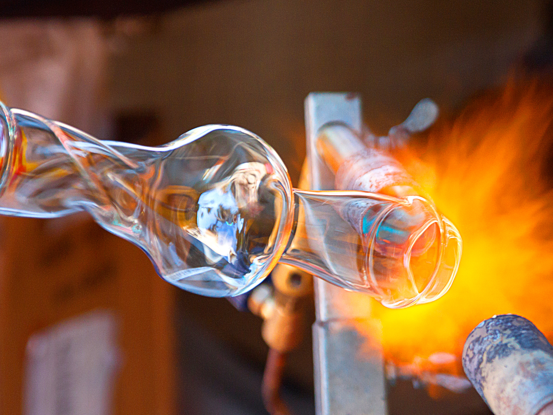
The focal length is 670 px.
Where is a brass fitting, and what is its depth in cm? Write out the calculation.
Location: (282, 306)
Edges: (277, 349), (288, 265)
Apparent size = sqrt((288 - 277)^2 + (349 - 265)^2) = 85 px
True size: about 4.2 cm
Depth = focal length * true size / apparent size = 670 * 4.2 / 85 = 33.1 cm
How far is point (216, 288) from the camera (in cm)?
23.6
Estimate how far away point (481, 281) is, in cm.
34.7
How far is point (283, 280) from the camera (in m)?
0.320
